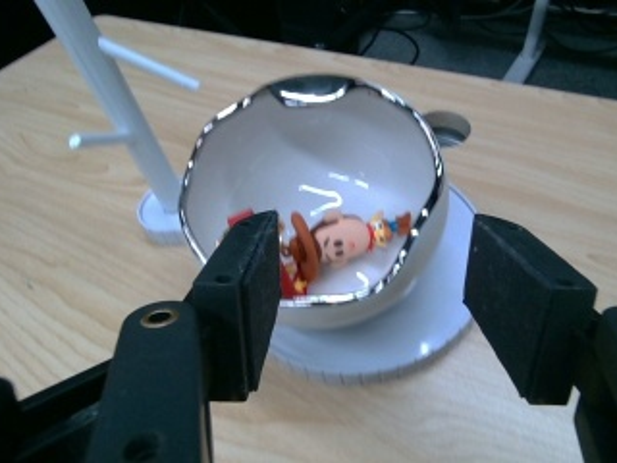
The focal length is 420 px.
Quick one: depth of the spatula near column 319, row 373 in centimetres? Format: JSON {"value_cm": null}
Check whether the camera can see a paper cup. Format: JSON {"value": false}
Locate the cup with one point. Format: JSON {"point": [319, 193]}
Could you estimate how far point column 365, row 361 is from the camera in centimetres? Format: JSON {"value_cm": 22.1}
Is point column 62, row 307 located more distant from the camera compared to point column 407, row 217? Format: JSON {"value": true}
